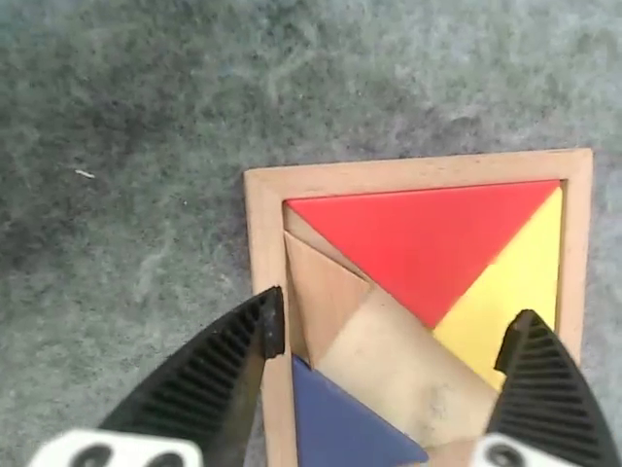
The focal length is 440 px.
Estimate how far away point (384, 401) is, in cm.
16.8
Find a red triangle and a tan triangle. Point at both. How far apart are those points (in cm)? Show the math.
Red triangle: pixel (424, 243), depth ≈ 15.7 cm
Tan triangle: pixel (328, 292), depth ≈ 15.3 cm
Difference across the image ≈ 3.8 cm
Depth difference = 15.7 - 15.3 = 0.4 cm
Distance = √(difference across the image² + depth difference²) = √(3.8² + 0.4²) = 3.8 cm
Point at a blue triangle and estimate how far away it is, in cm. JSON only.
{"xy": [340, 433], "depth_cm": 16.5}
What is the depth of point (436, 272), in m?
0.160
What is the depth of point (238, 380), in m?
0.094
